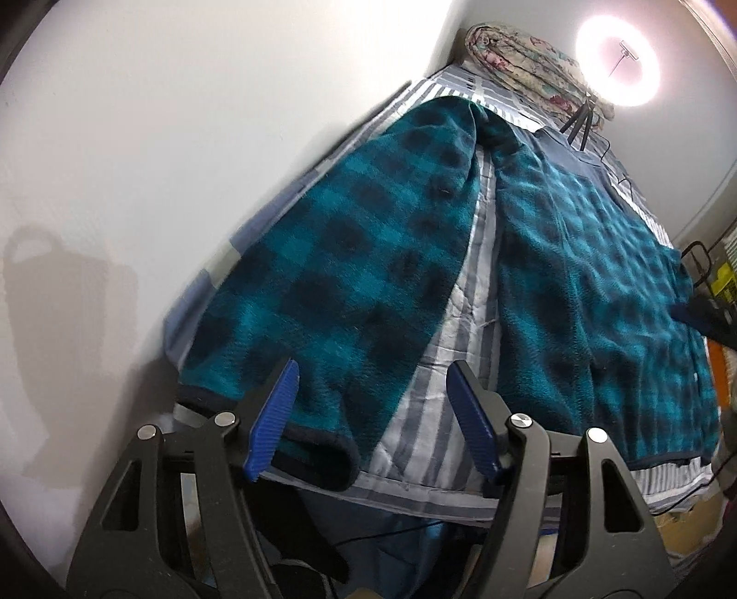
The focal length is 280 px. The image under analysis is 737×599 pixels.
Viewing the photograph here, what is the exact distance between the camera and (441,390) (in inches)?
6.23

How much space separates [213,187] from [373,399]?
166mm

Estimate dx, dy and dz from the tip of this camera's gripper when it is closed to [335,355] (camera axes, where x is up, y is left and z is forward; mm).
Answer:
(-1, 19, 23)

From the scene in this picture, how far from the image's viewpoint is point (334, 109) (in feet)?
0.85

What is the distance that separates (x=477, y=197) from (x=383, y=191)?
9.9 cm

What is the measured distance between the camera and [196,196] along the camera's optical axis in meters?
0.15

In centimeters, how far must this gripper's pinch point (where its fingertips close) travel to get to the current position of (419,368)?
4.6

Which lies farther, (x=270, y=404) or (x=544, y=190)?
(x=544, y=190)

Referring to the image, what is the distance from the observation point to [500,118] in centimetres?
31.6

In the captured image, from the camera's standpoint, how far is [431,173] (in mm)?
249

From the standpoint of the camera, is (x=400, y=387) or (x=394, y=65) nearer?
(x=400, y=387)

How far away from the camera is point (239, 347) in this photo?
0.456ft

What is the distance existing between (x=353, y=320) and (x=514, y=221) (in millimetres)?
189

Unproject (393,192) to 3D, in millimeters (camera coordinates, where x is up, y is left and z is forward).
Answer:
(84, -20, 228)

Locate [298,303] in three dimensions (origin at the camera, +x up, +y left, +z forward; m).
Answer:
(-0.007, 0.042, 0.163)

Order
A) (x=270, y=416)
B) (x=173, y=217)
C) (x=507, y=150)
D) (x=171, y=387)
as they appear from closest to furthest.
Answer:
(x=270, y=416), (x=173, y=217), (x=171, y=387), (x=507, y=150)

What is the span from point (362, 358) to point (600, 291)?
0.26 m

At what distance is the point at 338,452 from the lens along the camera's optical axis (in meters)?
0.12

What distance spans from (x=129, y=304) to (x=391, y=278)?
0.17 metres

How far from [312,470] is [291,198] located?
0.21 metres

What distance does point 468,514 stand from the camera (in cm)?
12.3

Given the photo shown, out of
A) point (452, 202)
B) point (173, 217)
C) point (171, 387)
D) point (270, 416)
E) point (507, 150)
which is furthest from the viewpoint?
point (507, 150)

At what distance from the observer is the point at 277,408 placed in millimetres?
87

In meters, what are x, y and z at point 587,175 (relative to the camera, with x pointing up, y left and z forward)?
(0.245, -0.459, 0.425)

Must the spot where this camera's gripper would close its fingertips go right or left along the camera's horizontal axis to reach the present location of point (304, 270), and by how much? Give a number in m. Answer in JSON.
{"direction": "left", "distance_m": 0.041}

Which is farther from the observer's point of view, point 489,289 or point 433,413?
point 489,289

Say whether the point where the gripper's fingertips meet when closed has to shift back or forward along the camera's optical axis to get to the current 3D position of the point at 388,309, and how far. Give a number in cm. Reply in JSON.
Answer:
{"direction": "forward", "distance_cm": 4.4}
